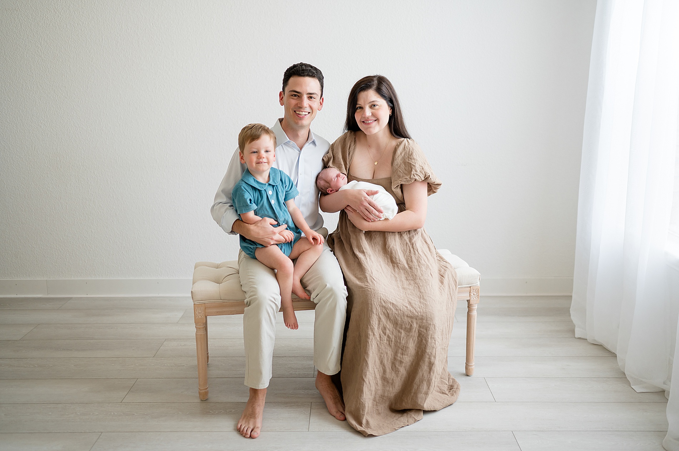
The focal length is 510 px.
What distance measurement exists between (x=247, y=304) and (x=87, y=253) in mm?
1707

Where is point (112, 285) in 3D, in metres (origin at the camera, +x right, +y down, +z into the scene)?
(-1.38, 0.36, 3.10)

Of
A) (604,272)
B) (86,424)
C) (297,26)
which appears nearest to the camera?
(86,424)

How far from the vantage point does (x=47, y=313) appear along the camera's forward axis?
2822 mm

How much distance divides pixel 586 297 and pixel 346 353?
1.37 meters

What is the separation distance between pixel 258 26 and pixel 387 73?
768 mm

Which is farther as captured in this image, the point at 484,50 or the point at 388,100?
the point at 484,50

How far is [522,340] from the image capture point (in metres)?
2.49

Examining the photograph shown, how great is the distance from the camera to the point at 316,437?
1744 millimetres

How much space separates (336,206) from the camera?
6.70 ft

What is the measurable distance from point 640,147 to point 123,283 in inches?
111

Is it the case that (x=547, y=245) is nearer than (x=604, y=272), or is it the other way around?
(x=604, y=272)

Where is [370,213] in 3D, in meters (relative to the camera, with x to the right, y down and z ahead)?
(0.12, -0.05, 1.94)

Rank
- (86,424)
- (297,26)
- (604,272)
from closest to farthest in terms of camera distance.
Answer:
(86,424)
(604,272)
(297,26)

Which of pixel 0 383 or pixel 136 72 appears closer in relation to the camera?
pixel 0 383

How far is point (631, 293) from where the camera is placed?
2197 millimetres

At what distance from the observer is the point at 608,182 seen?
2.40 metres

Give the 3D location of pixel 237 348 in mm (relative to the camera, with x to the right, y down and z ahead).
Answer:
(-488, 589, 2432)

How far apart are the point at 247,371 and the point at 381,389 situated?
49cm

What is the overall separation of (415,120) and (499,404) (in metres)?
1.67

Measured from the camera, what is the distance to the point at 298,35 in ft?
9.39

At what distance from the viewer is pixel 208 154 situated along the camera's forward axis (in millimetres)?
2971

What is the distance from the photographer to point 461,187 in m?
3.05
